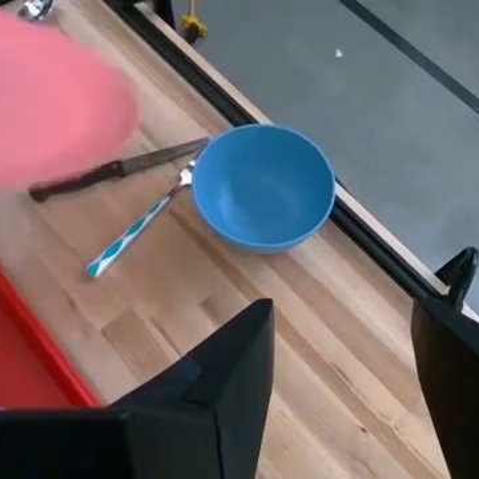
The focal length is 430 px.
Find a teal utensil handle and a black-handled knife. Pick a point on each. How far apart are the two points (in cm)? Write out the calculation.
Teal utensil handle: at (108, 257), depth: about 45.9 cm
Black-handled knife: at (116, 168), depth: about 50.7 cm
Offset in the image plane: about 10.4 cm
Depth offset = 50.7 - 45.9 = 4.8 cm
Total distance = sqrt(offset in the image plane^2 + depth offset^2) = sqrt(10.4^2 + 4.8^2) = 11.5 cm
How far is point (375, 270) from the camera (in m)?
0.506
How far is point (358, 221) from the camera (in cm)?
51.9
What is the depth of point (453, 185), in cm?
164.0
